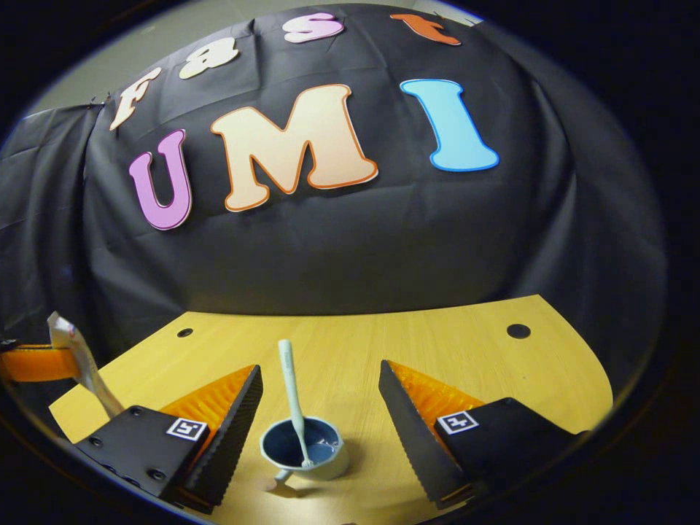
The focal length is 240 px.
Question: What's the depth to the worktop at (472, 350)?
Answer: 13.6 inches

Question: Estimate depth: the point at (319, 344).
Answer: 17.9 inches

Question: Quick check: how far is the worktop at (472, 350) from the point at (190, 192)?
Answer: 28.9 inches

Question: So how far away from us is the point at (148, 139) in this picture?
Answer: 15.3 inches

Question: What's the as-the-crow-flies distance from the point at (213, 160) to the point at (148, 139)?
Answer: 10.8 inches

Question: camera to the point at (213, 160) longer than camera to the point at (447, 412)? (yes/no)
Answer: yes

